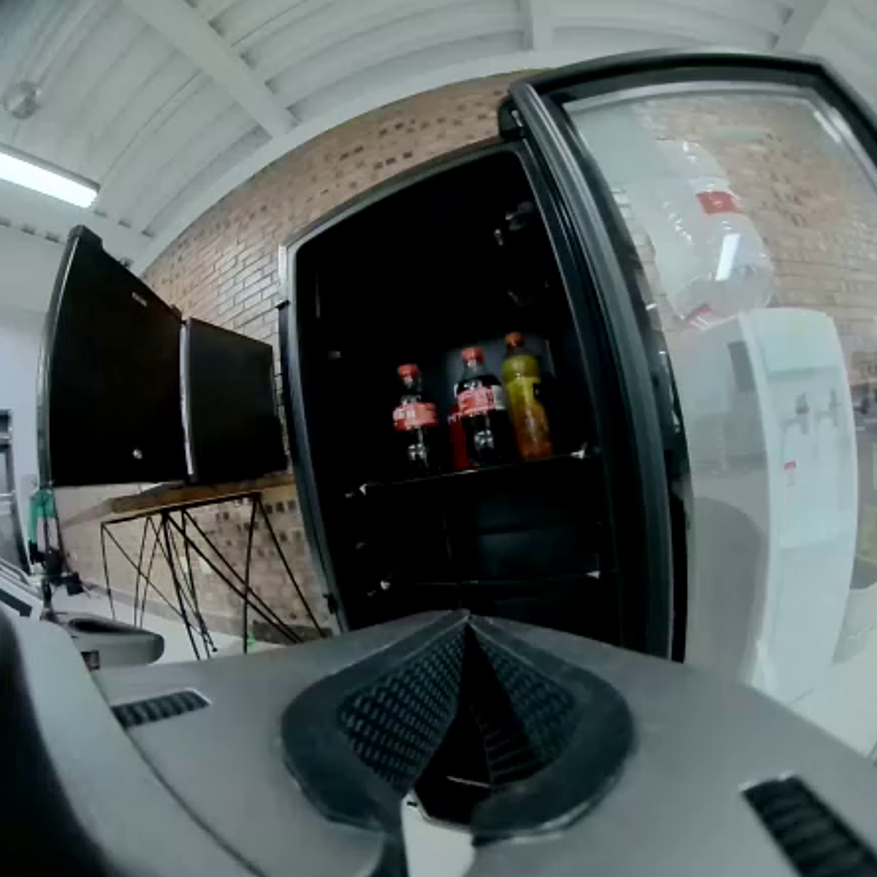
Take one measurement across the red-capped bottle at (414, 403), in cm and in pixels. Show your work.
Real size ≈ 15.8 cm
Opposite edges: (413, 364), (418, 474)
Size in pixels = √((418 − 413)² + (474 − 364)²) = 110 px
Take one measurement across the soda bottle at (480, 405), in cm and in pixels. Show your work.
Real size ≈ 6.4 cm
Opposite edges: (458, 410), (506, 400)
Size in pixels = √((506 − 458)² + (410 − 400)²) = 49 px
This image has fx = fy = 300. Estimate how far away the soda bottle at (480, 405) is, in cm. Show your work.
Depth = focal length × real size / size in pixels = 300 × 6.4 / 49 = 39.2 cm
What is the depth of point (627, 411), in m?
0.173
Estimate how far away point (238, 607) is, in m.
1.195
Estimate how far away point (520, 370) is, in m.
0.471
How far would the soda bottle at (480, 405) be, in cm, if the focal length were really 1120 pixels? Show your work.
Depth = focal length × real size / size in pixels = 1120 × 6.4 / 49 = 146.3 cm
